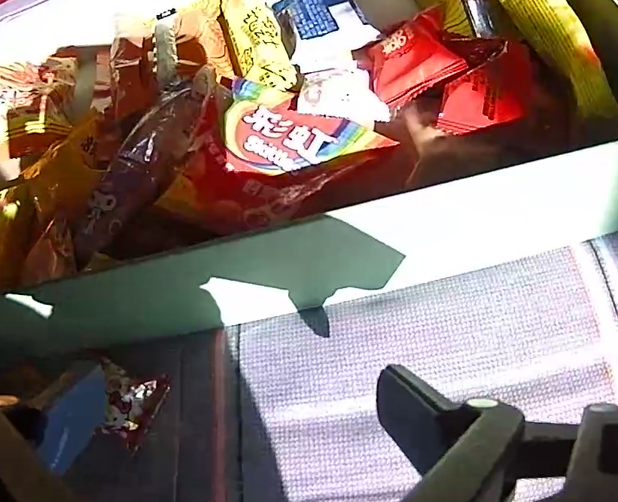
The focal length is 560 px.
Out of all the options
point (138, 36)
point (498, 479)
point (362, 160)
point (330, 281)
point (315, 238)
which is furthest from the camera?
point (138, 36)

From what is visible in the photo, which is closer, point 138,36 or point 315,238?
point 315,238

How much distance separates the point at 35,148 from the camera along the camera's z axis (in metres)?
0.299

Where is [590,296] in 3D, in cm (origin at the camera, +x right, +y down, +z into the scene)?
(11.3, 1.8, 20.3)

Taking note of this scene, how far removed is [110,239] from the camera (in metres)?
0.252

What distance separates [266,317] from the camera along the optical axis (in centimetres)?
23.1

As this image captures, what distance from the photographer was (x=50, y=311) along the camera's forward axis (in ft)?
0.680

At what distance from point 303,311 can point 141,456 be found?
0.089 m

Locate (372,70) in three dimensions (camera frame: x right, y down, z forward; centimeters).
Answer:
(3.4, -9.1, 27.3)

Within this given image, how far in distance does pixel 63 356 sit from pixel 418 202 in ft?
0.568

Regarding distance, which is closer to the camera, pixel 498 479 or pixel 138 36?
pixel 498 479

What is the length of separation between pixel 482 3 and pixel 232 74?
0.147 m

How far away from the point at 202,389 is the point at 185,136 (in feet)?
0.396

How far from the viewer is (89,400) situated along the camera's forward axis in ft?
0.379

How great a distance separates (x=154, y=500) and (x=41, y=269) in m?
0.122

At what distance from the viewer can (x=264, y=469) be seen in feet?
0.651

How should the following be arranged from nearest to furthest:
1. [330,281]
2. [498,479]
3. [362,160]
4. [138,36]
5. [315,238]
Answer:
1. [498,479]
2. [315,238]
3. [330,281]
4. [362,160]
5. [138,36]

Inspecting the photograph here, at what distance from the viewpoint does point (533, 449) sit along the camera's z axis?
0.280ft

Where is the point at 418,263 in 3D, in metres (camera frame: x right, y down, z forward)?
(0.042, 0.005, 0.212)

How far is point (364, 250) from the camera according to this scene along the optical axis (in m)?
0.200

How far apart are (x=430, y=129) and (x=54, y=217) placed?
184mm

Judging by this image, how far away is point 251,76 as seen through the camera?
0.928 feet

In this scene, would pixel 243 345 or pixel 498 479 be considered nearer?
pixel 498 479
